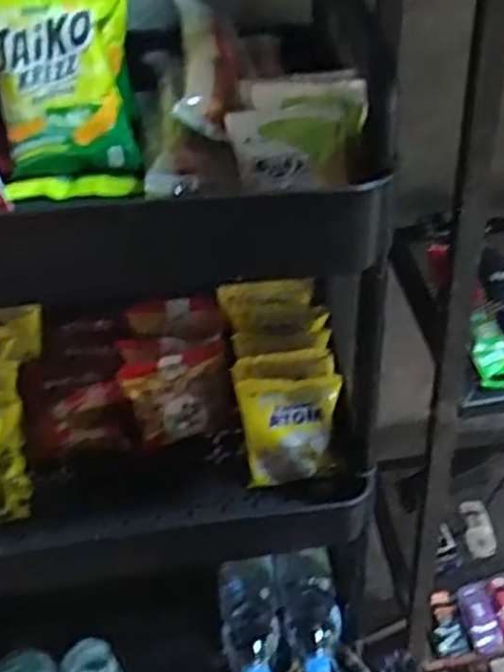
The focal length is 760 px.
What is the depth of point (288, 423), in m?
0.687
